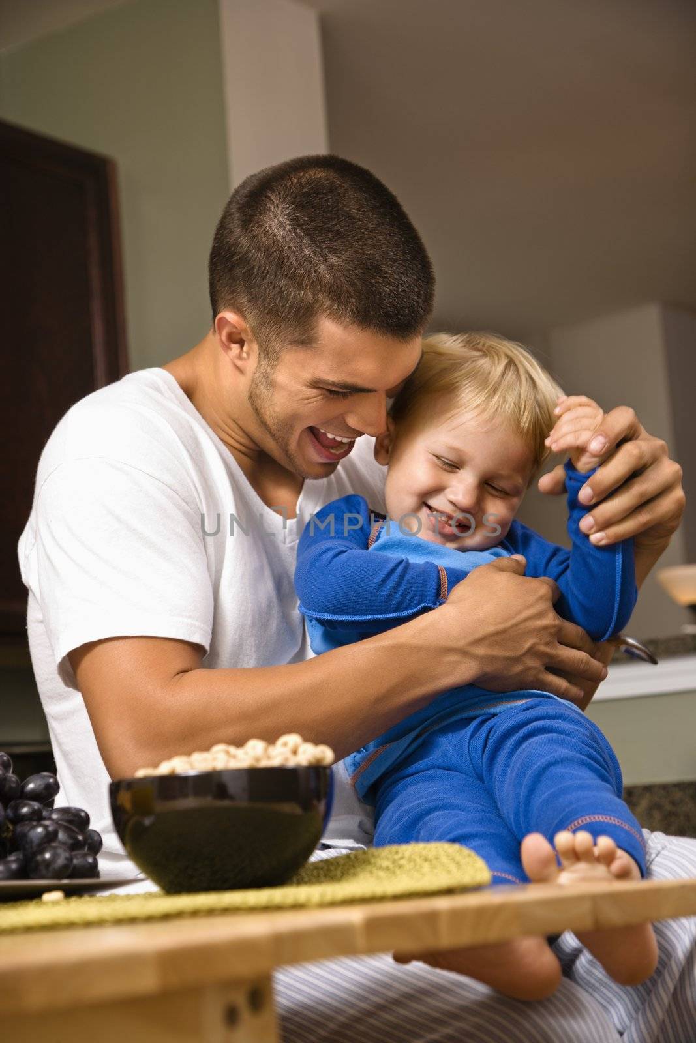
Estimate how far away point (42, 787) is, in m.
1.073
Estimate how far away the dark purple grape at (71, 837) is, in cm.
99.2
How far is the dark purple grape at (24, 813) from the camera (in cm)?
100.6
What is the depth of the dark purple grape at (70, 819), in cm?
104.1
